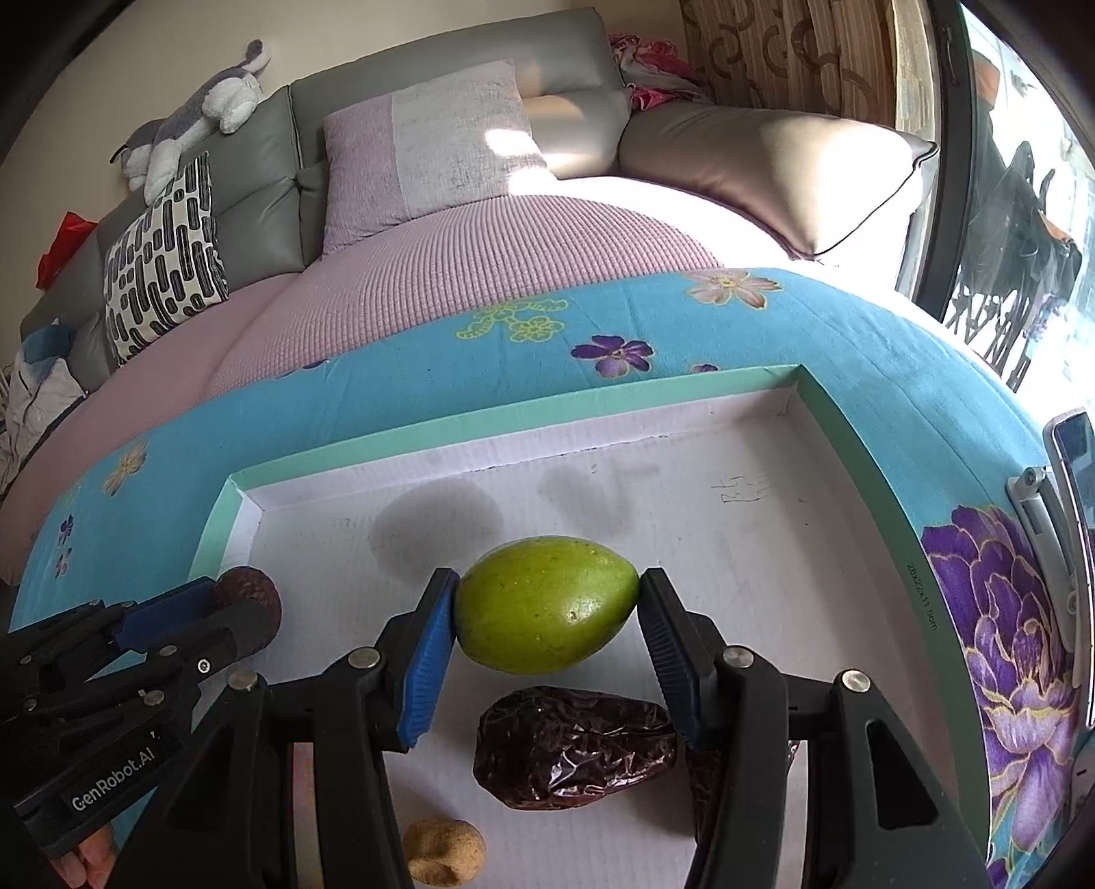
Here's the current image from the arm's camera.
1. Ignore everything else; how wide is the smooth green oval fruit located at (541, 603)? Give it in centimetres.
~4.9 centimetres.
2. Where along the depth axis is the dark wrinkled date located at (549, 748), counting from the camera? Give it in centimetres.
~8.6 centimetres.
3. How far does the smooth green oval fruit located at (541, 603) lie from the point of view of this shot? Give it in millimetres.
~100 millimetres.
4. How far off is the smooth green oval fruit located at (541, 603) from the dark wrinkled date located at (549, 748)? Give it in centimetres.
~3.8 centimetres.
